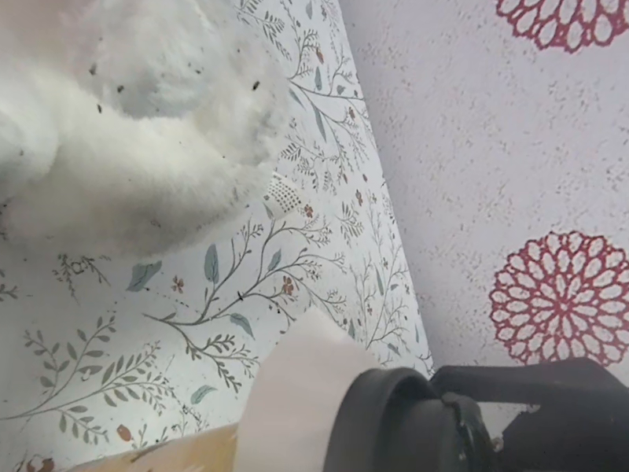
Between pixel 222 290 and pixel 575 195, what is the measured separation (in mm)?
476

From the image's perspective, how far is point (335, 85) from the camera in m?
0.595

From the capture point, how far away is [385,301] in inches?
21.73

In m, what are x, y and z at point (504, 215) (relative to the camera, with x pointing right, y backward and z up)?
(0.236, -0.679, 0.020)

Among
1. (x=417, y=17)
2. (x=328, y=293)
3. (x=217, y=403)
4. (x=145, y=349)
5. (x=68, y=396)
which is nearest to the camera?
(x=68, y=396)

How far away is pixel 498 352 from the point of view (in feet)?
2.282

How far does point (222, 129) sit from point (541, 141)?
544mm

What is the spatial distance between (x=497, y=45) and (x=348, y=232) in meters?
0.310

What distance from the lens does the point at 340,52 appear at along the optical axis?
63.2 centimetres

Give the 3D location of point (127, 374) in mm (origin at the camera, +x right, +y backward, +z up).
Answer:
(-97, -263, -68)

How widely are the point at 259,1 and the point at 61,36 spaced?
38.0cm

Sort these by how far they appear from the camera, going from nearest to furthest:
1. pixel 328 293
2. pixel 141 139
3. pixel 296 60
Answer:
1. pixel 141 139
2. pixel 328 293
3. pixel 296 60

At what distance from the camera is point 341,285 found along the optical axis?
48.7cm

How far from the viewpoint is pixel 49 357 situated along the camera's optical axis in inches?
9.13

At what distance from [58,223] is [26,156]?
0.042m

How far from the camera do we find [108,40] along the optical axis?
164 millimetres

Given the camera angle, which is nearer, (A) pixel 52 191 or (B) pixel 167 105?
(B) pixel 167 105

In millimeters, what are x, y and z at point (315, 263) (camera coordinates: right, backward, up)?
(-1, -456, -25)

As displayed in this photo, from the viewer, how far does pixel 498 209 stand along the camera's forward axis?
68.2 centimetres

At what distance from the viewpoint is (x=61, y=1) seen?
7.16 inches

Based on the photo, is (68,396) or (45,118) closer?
(45,118)

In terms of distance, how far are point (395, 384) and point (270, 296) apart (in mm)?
277

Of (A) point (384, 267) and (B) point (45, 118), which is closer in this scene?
(B) point (45, 118)
